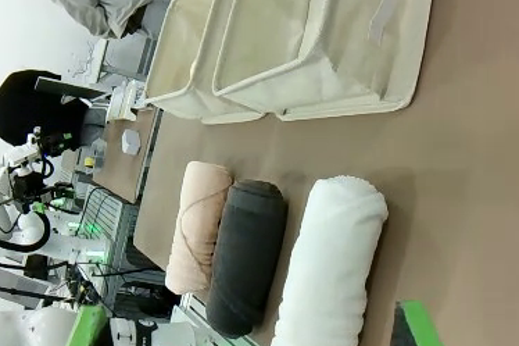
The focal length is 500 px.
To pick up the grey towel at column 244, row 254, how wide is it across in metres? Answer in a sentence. I'd estimate 0.083 m.
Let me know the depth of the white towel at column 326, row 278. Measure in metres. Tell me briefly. Looks like 0.471 m.
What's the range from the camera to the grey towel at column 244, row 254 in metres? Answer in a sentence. The grey towel at column 244, row 254 sits about 0.633 m away.
